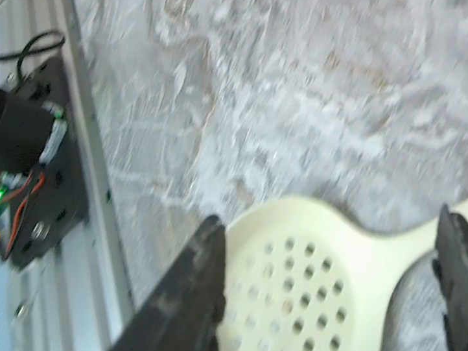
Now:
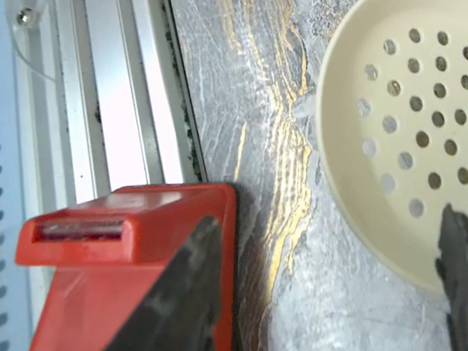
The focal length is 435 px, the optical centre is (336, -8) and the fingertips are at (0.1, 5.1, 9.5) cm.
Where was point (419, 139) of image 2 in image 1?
[272, 326]
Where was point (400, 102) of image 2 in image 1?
[258, 302]
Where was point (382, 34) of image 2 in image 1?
[245, 253]
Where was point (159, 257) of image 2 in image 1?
out of view
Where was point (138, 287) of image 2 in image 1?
out of view
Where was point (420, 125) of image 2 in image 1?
[273, 315]
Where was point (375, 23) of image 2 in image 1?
[240, 246]
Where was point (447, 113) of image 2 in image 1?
[295, 300]
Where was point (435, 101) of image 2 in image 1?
[285, 293]
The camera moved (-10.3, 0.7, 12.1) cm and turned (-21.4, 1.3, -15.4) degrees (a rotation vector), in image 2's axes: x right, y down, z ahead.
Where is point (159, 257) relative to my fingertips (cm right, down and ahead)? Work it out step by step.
Match in image 1: out of view, so can't triangulate
Depth by eye ≈ 14.9 cm
Right of the camera ≈ -6.0 cm
Down from the camera ≈ 8.5 cm
From the fingertips = (right, down, depth) - fingertips = (-6.0, 8.5, 14.9) - (0.1, 5.1, 9.5) = (-6.1, 3.4, 5.4) cm
Between the fingers? no
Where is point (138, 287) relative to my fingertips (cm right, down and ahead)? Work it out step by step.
Match in image 1: out of view, so can't triangulate
Depth by eye ≈ 15.2 cm
Right of the camera ≈ -6.9 cm
Down from the camera ≈ 9.6 cm
From the fingertips = (right, down, depth) - fingertips = (-6.9, 9.6, 15.2) - (0.1, 5.1, 9.5) = (-7.0, 4.5, 5.7) cm
Between the fingers? no
